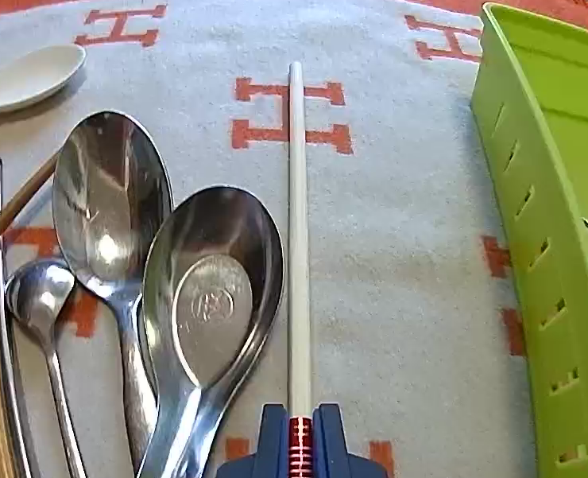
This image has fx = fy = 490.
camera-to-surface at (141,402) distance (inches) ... 4.9
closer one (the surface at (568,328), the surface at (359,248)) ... surface at (568,328)
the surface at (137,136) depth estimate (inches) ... 6.1
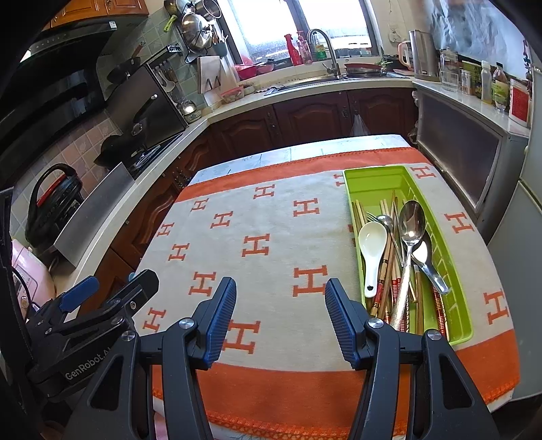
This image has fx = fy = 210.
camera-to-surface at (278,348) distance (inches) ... 9.3
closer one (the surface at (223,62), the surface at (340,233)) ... surface at (340,233)
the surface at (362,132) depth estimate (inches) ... 36.0
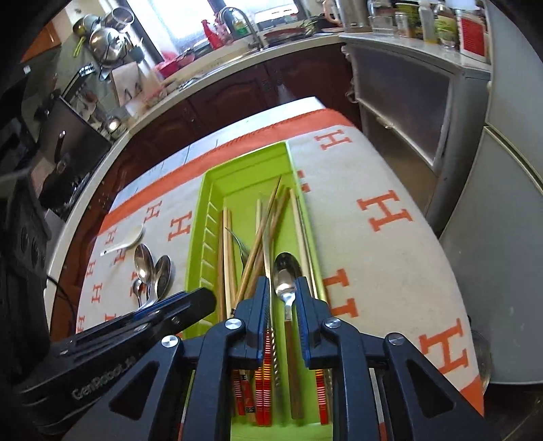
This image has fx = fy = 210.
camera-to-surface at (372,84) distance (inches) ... 23.3
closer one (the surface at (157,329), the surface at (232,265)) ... surface at (157,329)
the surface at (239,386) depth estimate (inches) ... 5.6
